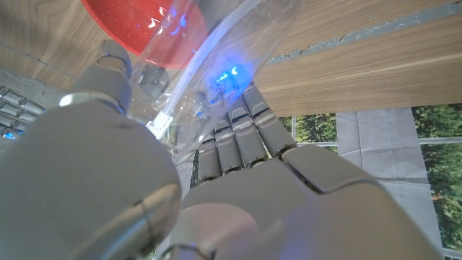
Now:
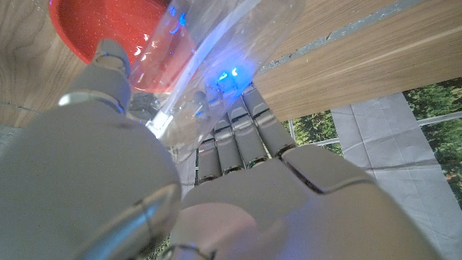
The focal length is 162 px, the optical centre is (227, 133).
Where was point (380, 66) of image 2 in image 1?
[391, 77]
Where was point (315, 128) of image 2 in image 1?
[317, 128]
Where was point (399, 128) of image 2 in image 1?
[399, 142]
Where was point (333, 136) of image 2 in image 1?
[332, 140]
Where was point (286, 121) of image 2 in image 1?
[289, 117]
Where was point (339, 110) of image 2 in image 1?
[344, 115]
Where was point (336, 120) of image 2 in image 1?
[338, 124]
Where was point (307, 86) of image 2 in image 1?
[315, 85]
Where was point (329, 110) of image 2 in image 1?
[334, 113]
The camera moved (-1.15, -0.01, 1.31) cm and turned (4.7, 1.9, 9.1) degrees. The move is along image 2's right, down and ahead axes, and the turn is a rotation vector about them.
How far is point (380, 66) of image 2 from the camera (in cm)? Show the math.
Same point in image 1: (391, 77)
Lens distortion: small, but non-square pixels can throw off triangulation
Estimated depth ~ 31.8 cm
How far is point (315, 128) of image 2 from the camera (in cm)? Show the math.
Same point in image 1: (317, 128)
Lens distortion: small
Without the rotation = (317, 128) rotated by (-4.7, -1.9, -9.1) degrees = (309, 128)
Parallax in x = 309 - 315 = -6 px, too small to triangulate
Estimated depth ~ 48.8 cm
